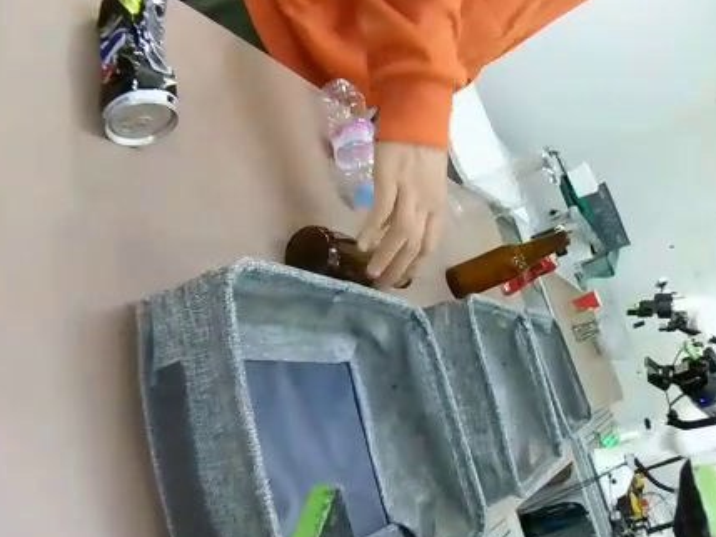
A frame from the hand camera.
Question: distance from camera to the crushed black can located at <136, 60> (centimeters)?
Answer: 39 cm.

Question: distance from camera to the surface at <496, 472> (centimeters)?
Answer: 55 cm.

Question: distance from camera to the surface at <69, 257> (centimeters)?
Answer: 34 cm.

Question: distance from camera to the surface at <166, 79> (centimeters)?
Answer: 40 cm.

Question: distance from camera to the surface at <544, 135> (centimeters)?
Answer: 343 cm.

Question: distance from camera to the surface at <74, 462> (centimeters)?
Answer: 29 cm.

